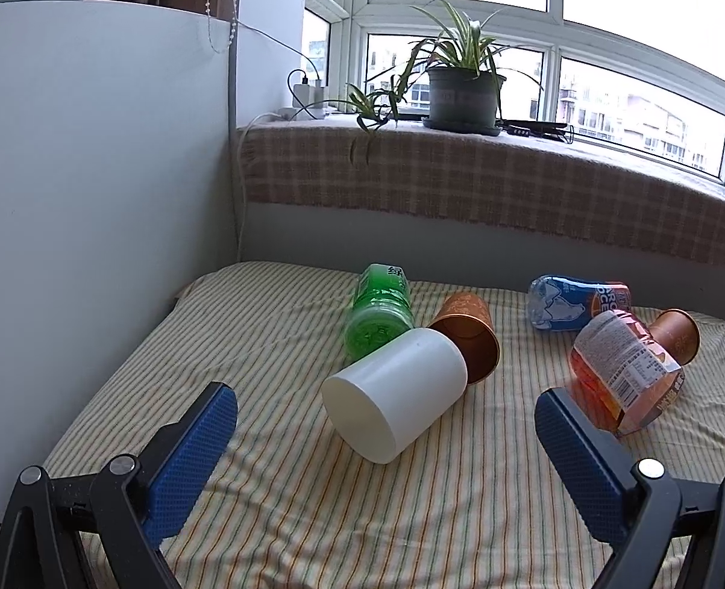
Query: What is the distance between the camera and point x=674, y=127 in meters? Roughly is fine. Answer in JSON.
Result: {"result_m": 0.93}
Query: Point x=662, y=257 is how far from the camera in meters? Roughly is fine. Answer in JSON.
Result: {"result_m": 0.48}
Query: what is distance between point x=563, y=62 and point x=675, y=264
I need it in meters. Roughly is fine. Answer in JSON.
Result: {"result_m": 0.90}
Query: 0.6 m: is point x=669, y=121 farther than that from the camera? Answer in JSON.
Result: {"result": true}
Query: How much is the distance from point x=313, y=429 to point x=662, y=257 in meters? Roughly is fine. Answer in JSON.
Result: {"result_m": 0.61}
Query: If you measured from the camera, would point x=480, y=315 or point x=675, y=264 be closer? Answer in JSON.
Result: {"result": "point x=480, y=315"}
